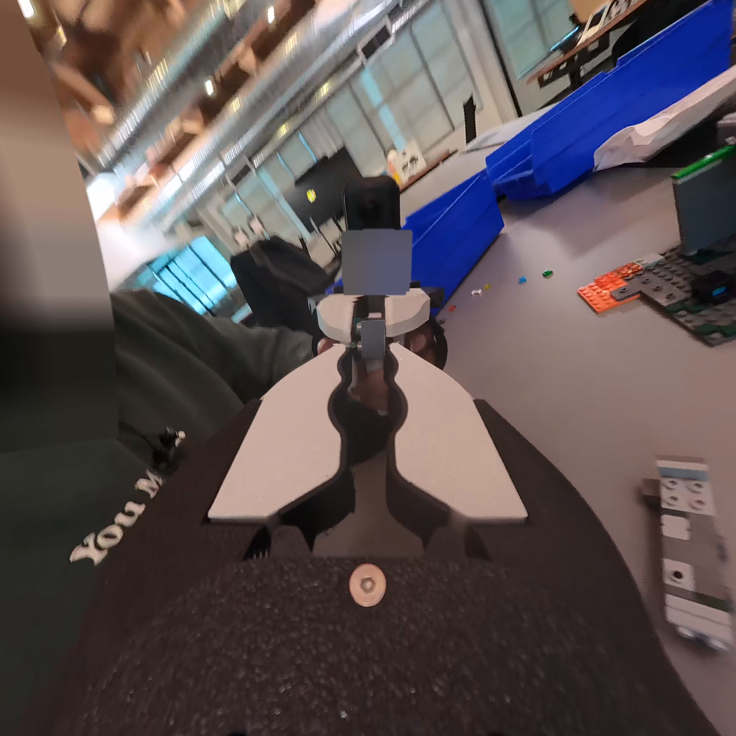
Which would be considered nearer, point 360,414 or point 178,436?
point 178,436

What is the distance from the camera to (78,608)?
179mm

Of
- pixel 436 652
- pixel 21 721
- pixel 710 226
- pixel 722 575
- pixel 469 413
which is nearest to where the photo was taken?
pixel 436 652

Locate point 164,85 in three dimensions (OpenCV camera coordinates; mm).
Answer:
(-1917, -2660, 2905)

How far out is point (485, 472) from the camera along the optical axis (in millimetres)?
72

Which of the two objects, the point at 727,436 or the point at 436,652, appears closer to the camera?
the point at 436,652

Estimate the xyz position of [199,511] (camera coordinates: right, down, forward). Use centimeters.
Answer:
(-3.5, 3.0, 6.4)

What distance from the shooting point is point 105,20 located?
9.448 feet

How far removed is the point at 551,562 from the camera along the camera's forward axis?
0.183 ft

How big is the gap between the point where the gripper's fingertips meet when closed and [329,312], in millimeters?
37

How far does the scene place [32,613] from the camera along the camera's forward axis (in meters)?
0.168

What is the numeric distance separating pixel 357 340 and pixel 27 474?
0.230m

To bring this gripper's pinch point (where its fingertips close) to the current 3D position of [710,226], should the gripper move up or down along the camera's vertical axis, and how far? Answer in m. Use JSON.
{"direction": "up", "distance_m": 0.100}

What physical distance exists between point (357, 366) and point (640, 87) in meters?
0.645

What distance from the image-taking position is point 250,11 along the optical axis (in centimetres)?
268.8

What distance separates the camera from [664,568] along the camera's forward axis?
0.413 feet

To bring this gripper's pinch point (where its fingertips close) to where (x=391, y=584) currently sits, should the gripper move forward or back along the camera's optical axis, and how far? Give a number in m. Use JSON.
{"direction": "back", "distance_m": 0.094}

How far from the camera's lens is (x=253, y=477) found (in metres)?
0.071

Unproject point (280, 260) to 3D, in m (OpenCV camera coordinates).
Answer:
(-0.453, -0.554, 1.591)

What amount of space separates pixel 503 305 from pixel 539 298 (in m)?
0.041

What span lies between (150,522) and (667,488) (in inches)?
7.95

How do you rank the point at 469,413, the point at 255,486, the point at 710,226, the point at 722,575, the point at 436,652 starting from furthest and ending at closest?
the point at 710,226 → the point at 722,575 → the point at 469,413 → the point at 255,486 → the point at 436,652

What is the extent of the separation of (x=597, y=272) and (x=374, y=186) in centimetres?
24.8

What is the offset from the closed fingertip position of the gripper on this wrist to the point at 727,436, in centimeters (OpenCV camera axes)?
(18.4, 4.4, 1.4)

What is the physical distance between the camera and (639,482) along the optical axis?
16.5 centimetres

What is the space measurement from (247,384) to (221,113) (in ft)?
20.782

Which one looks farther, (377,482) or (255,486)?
(377,482)
